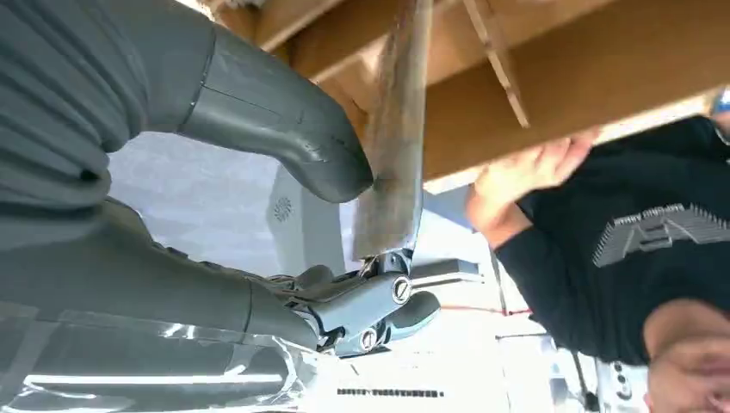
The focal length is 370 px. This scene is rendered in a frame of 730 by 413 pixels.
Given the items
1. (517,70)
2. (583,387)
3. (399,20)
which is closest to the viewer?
(399,20)

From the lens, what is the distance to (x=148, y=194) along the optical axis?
240.9cm

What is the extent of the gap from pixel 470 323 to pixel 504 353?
80.0 cm

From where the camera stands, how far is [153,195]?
243.5 cm

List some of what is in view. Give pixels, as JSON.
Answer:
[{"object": "thin brownish card", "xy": [395, 146]}]

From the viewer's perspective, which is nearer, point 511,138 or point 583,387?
point 511,138

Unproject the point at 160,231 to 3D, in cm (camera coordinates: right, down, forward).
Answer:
(-174.1, 19.2, 314.2)

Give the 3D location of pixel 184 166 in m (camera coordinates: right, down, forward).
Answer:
(-1.028, -0.243, 2.105)

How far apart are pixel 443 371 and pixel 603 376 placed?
12.977 ft

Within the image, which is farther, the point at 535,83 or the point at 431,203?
the point at 431,203

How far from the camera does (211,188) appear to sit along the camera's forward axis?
95.14 inches

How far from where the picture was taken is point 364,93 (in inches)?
9.45

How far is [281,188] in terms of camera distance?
1.389 m

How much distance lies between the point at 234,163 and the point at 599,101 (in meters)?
2.145

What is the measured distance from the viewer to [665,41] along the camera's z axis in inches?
6.45

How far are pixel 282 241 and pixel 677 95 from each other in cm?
125.4

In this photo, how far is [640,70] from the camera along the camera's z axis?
0.166 metres

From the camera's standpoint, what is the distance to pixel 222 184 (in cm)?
237.4
